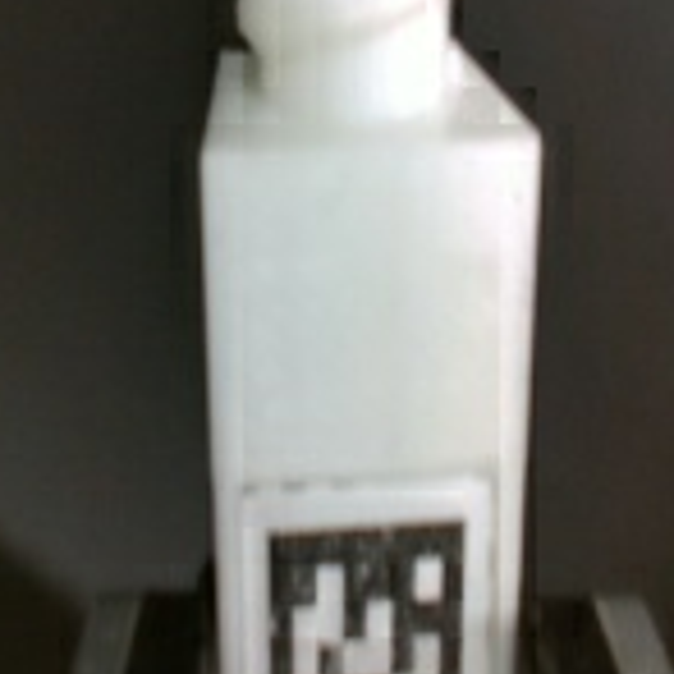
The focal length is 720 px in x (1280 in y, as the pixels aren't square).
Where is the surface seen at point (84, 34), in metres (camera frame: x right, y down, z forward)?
(-0.035, -0.024, 0.099)

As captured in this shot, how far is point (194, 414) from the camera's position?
0.114 metres

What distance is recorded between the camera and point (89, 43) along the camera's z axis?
9.9 cm

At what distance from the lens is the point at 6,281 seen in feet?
0.349

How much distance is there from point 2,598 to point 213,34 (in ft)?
0.207

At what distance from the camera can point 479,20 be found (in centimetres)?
10.4

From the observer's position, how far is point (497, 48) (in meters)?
0.105

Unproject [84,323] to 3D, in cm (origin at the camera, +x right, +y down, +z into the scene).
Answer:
(-3.8, -0.1, 10.9)

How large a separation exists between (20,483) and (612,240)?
0.095 m

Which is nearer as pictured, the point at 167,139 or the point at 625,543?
the point at 167,139

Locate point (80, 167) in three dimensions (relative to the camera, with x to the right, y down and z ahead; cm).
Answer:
(-3.7, -1.4, 10.3)

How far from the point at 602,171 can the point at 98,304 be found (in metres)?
0.077

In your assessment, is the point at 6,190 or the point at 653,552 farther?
the point at 653,552

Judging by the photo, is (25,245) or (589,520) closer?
(25,245)

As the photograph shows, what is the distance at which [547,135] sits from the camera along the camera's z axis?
10.9cm

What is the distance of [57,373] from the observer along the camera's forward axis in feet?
0.363

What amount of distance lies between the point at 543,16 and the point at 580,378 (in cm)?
3.5

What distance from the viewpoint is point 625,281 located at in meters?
0.116

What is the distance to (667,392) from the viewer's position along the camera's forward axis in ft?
0.399

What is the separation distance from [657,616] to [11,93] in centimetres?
11.8

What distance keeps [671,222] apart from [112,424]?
8.9cm
